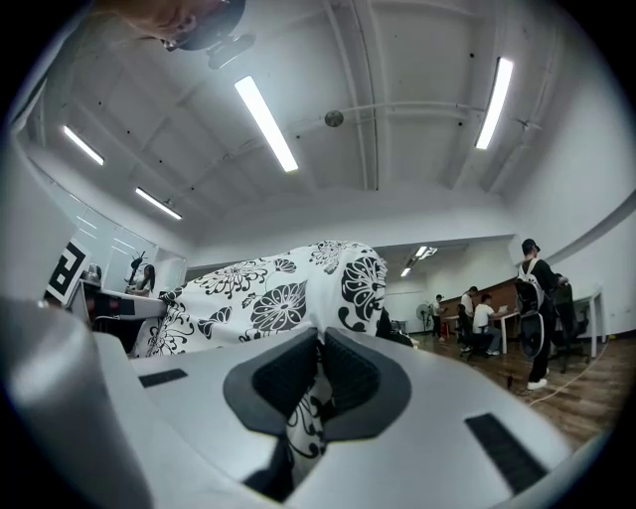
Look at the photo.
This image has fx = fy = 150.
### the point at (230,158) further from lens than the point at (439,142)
yes

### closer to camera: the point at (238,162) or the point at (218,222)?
the point at (238,162)

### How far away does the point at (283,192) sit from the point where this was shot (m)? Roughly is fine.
2.8 m

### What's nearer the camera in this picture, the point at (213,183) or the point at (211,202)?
the point at (213,183)

